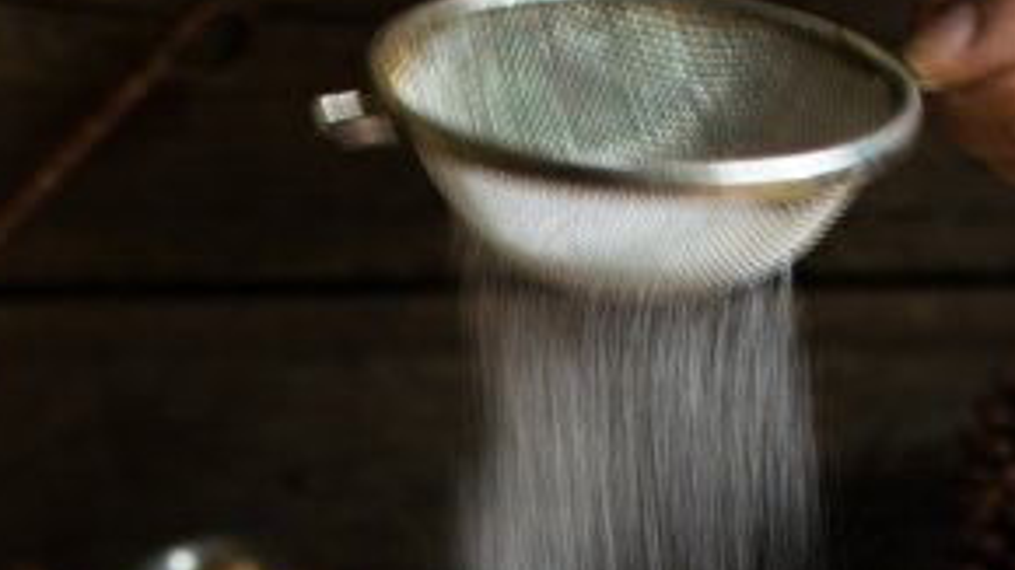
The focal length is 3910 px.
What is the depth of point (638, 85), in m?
0.90
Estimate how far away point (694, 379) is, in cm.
92.2
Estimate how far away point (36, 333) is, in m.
1.15
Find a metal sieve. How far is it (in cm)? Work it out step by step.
Position in the image: (635, 124)
Endpoints: (320, 103), (908, 145)
Size in the image = √((908 − 320)² + (145 − 103)²) = 589 px
Real size ≈ 13.2 cm
Distance from the camera = focal length × real size / size in the image = 3910 × 13.2 / 589 = 87.6 cm
